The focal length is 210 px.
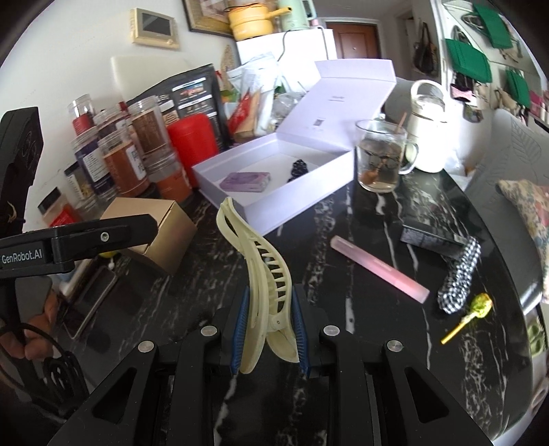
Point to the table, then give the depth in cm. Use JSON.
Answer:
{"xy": [384, 240], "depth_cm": 24.6}

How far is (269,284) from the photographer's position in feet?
0.376

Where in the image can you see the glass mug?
(379, 161)

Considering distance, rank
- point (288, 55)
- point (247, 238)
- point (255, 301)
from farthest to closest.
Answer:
point (288, 55) → point (247, 238) → point (255, 301)

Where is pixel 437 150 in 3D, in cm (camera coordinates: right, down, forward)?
(34.1, -17.0, 30.3)

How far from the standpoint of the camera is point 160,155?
33.2cm

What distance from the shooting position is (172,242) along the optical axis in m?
0.142

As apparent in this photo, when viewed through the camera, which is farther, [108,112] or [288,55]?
[288,55]

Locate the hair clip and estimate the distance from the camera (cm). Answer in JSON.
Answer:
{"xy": [264, 285], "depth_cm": 11.1}

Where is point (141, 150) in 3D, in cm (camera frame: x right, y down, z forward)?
(-24.1, -15.7, 32.2)

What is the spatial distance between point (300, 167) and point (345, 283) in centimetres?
24.3

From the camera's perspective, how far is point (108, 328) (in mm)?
209

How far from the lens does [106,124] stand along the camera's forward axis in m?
0.252

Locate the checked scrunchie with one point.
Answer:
[462,274]

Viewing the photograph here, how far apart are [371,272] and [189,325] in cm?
21.2

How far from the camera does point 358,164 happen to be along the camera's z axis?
1.059 feet

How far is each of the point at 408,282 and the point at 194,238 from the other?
0.979 ft

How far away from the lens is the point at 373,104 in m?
0.322

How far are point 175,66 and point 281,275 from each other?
2.642ft

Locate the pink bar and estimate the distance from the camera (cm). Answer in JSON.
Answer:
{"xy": [379, 269], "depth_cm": 20.8}

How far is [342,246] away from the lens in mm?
242

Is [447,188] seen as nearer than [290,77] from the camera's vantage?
Yes
